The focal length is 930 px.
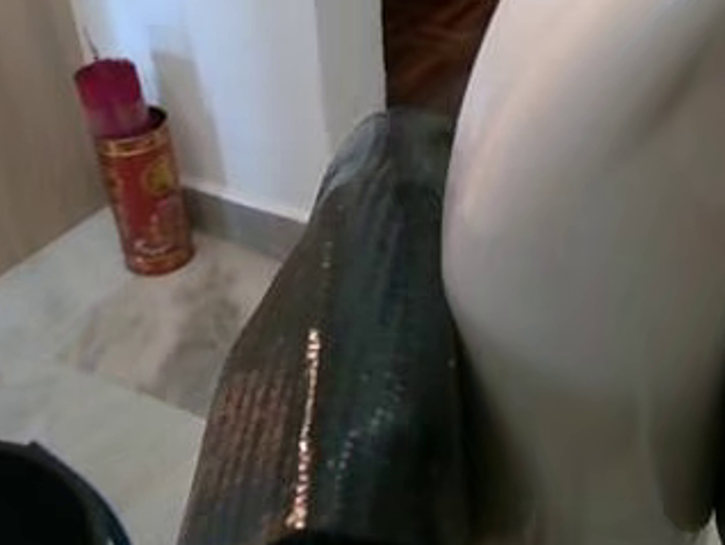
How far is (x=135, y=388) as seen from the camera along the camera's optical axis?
1.137 meters

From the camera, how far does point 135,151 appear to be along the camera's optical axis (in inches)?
46.42

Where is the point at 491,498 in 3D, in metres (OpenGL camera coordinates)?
(0.010, -0.016, -0.069)

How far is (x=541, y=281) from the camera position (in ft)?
0.185

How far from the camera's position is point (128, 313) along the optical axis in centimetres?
124.2

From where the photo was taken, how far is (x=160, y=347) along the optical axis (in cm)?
118.8

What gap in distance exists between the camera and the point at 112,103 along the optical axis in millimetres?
1139

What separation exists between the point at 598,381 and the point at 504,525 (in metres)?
0.016

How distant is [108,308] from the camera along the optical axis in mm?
1254

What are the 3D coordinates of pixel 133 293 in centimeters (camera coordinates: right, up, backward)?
(-29.8, -2.2, -127.4)

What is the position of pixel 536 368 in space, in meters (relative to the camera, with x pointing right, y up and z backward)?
(0.011, -0.006, -0.061)

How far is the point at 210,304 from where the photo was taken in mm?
1243

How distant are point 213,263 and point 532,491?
4.133 ft

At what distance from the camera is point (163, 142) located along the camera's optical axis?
1.206 m

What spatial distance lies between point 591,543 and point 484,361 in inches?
0.73
